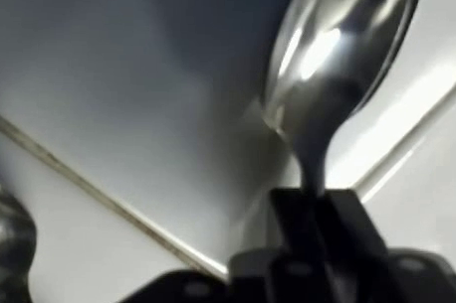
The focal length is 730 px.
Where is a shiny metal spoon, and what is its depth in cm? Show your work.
Position in the image: (346, 19)
Edge pixels: (280, 24), (385, 76)
Size in the image = sqrt((385 - 280)^2 + (76 - 24)^2) = 117 px
Real size ≈ 2.5 cm
Depth = focal length * real size / size in the image = 730 * 2.5 / 117 = 15.6 cm
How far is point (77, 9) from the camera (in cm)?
14.6
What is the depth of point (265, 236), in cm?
18.7
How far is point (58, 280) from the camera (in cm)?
17.3
